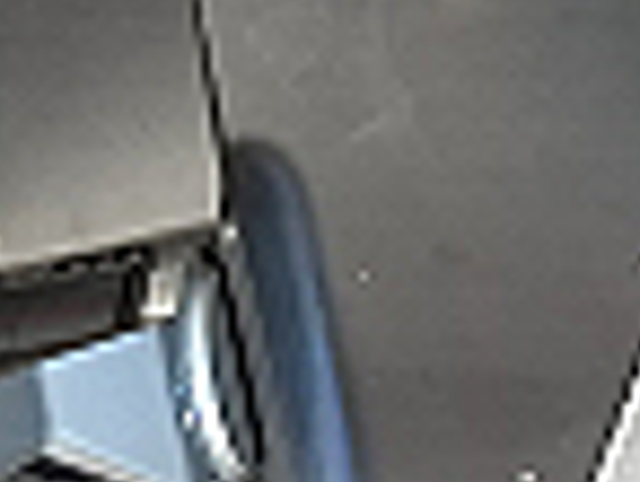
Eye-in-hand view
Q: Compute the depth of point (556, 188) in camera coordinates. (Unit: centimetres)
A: Around 40 centimetres
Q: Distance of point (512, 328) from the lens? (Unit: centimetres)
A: Around 39 centimetres
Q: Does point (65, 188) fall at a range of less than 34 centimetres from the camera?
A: No
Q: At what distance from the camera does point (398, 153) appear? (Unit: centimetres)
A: Around 41 centimetres
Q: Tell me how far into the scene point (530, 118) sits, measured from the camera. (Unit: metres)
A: Around 0.40 metres
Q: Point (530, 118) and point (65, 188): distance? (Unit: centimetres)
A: Around 27 centimetres
